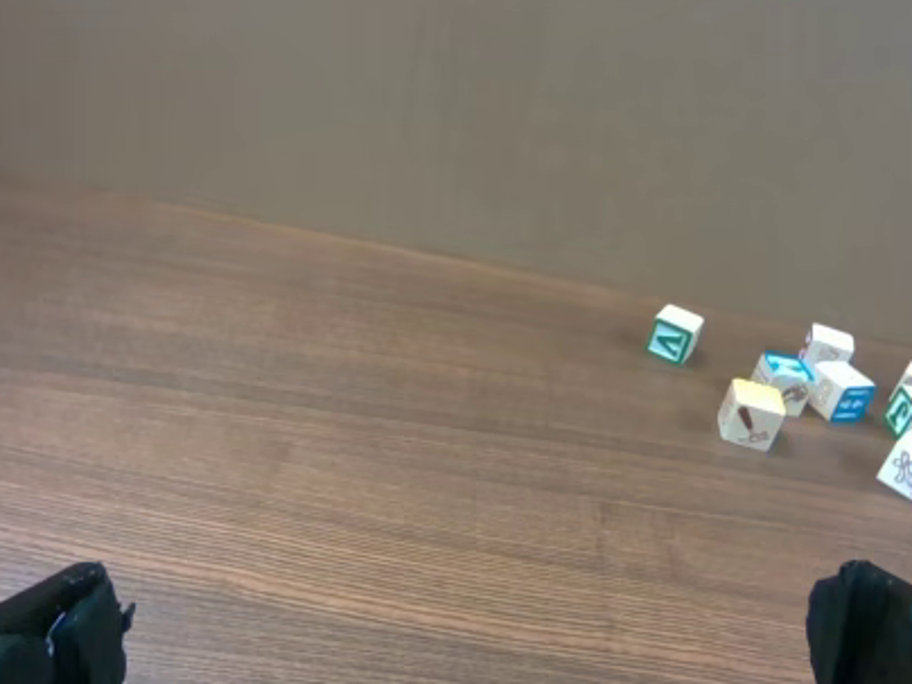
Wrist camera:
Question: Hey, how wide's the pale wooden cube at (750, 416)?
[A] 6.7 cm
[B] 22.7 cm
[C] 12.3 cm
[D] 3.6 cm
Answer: D

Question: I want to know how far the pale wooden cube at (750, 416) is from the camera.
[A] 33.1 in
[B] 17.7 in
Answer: B

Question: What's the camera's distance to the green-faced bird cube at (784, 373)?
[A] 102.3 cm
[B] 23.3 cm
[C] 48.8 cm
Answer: C

